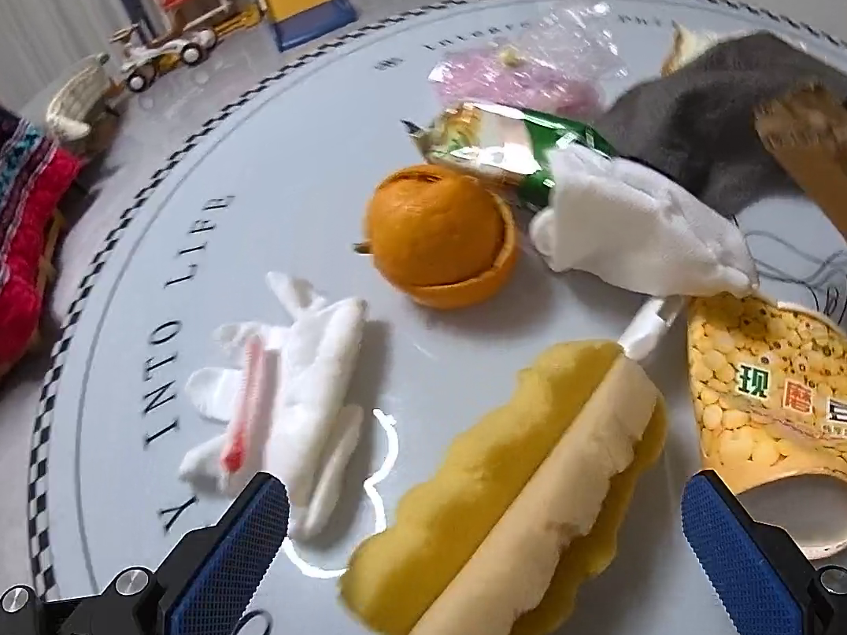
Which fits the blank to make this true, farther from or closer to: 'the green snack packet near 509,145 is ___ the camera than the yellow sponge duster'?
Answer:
farther from
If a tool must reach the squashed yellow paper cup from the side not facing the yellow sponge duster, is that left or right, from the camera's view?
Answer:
right
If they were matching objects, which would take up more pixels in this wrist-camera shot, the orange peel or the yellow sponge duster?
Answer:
the yellow sponge duster
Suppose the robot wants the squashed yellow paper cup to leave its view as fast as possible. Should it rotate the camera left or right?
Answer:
left
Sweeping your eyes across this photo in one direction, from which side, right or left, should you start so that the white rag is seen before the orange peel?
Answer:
right
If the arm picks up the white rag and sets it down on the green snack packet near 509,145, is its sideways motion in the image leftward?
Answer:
yes
